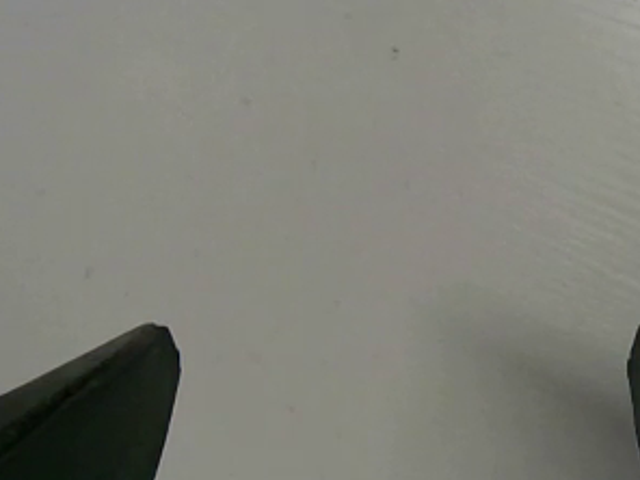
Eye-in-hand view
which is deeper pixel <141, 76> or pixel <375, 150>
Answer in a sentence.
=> In terms of distance to the camera, between pixel <141, 76> and pixel <375, 150> the larger belongs to pixel <141, 76>.
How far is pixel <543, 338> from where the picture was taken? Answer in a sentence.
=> The range from the camera to pixel <543, 338> is 0.271 m.
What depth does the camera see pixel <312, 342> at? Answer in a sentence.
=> The distance between the lens and pixel <312, 342> is 0.330 m.
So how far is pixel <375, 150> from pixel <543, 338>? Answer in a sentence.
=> The vector from pixel <375, 150> to pixel <543, 338> has a length of 0.090 m.
